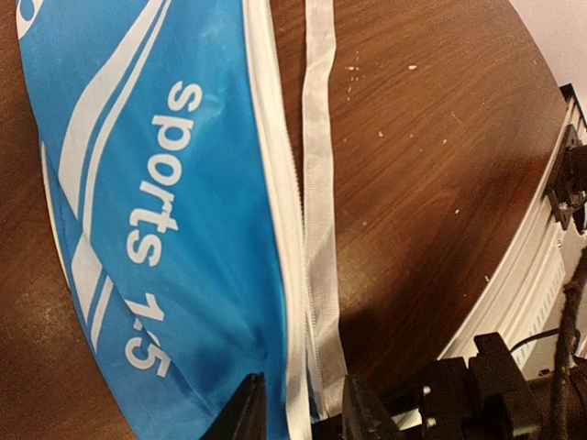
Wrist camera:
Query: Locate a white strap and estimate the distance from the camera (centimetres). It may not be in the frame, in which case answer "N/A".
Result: <319, 183>, 17.2 cm
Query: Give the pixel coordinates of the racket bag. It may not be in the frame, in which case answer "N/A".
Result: <165, 183>
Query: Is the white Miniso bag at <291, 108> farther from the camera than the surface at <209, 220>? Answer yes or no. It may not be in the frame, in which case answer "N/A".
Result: N/A
